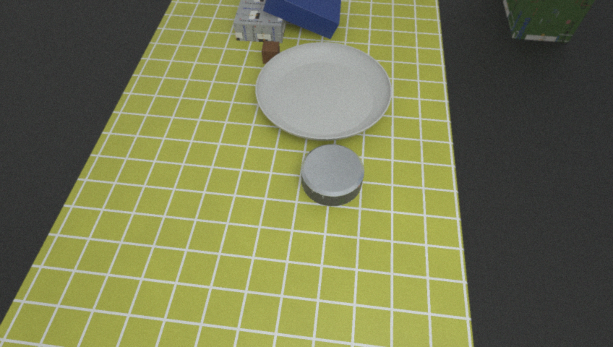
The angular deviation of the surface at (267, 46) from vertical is 90 deg.
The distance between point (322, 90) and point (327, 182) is 20 cm.
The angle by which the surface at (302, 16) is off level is 90 deg.
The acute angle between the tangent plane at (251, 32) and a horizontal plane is 90 deg.
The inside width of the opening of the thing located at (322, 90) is 21 cm.
